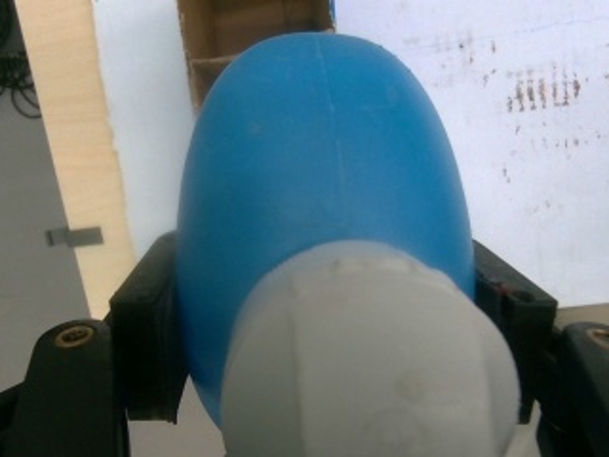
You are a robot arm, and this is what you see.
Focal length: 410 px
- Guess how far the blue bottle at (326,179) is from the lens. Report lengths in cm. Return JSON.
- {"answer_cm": 7.3}
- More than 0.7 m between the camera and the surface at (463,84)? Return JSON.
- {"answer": false}
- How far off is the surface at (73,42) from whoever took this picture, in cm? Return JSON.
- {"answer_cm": 41.6}
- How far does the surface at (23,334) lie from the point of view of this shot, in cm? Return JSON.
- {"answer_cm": 116.6}
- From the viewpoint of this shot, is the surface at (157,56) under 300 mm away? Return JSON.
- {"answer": false}
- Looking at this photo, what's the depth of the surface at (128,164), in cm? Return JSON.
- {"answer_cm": 44.1}
